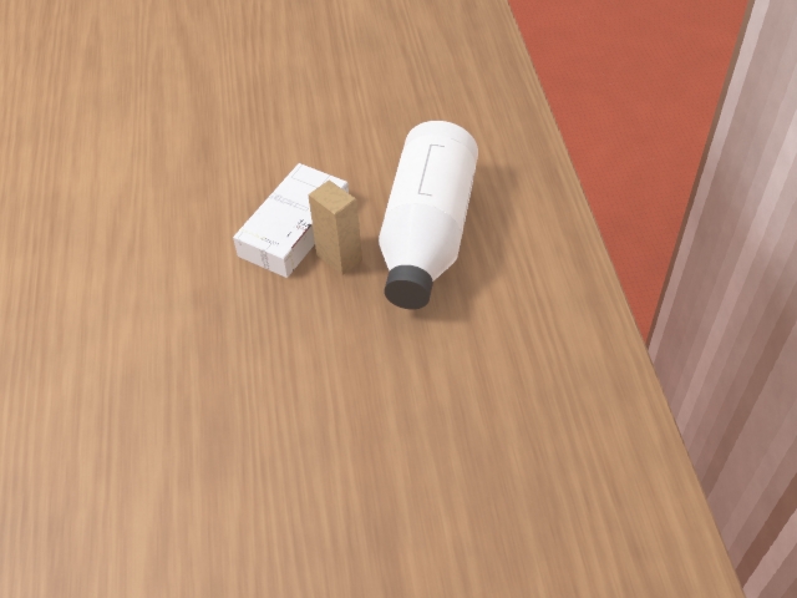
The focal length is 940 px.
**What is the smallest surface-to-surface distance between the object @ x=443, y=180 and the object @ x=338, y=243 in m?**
Around 0.014 metres.

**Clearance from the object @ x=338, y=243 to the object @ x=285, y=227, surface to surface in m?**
Around 0.007 metres.

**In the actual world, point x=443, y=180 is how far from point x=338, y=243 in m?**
Around 0.084 metres.

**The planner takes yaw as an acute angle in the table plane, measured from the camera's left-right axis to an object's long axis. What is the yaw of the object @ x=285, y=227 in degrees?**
Around 61 deg.

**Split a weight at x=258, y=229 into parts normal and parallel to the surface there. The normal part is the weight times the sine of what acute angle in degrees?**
Around 90 deg.

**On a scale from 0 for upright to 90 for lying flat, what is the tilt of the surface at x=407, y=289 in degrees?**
Around 0 deg.

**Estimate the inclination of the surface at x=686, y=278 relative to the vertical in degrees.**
Around 0 deg.

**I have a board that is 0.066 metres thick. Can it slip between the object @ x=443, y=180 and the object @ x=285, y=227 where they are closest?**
No.

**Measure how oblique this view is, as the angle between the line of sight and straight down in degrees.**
Around 38 deg.

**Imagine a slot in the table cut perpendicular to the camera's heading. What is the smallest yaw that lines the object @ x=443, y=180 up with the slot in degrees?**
Around 79 deg.

